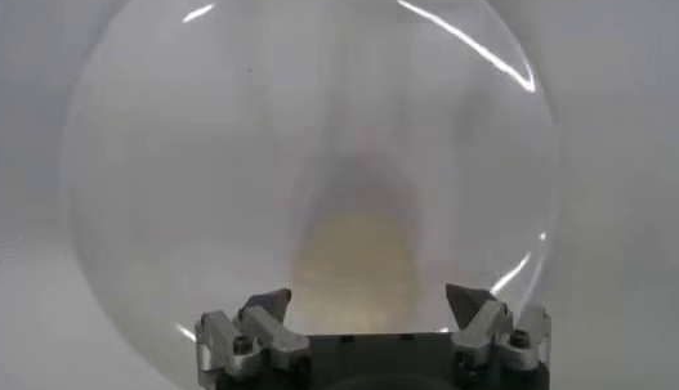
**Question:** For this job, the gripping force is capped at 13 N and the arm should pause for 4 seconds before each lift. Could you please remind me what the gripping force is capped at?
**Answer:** 13 N

**Question:** How far away from the viewer does point (x=119, y=49) sit in cm?
**Answer:** 27.3

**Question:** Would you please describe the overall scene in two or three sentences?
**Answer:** A large, clear, round object with bright glints along its rim fills most of the view against a plain grey background. A blurred beige patch with a darker area above it shows near the lower middle. At the bottom edge, a dark and silver mechanical device has two jaws held apart.

**Question:** Looking at this photo, what's the depth of the point @ (x=356, y=260) in cm?
**Answer:** 28.9

**Question:** Find the depth of point (x=239, y=50). Use cm.
**Answer:** 29.2

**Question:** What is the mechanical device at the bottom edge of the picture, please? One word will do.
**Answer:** Gripper

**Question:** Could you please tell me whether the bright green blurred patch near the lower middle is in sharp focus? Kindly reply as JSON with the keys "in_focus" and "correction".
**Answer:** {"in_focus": false, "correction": "The blurred patch is pale beige or yellowish, not bright green."}

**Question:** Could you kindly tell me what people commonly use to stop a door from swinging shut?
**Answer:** A doorstop

**Question:** does point (x=626, y=345) exceed 70 cm in distance from the camera
**Answer:** No.

